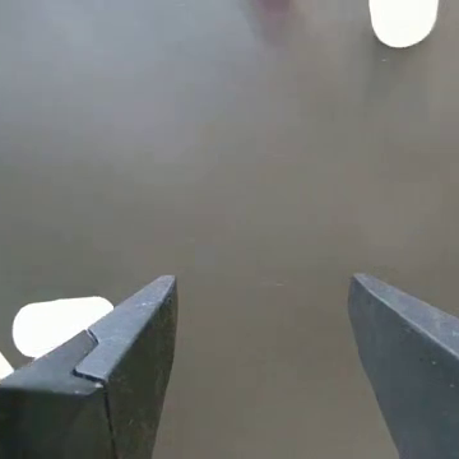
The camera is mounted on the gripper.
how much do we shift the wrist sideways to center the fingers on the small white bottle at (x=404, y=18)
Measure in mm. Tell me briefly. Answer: For the small white bottle at (x=404, y=18): 79 mm right.
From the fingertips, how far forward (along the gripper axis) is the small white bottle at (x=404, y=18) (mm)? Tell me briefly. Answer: About 147 mm along the axis.
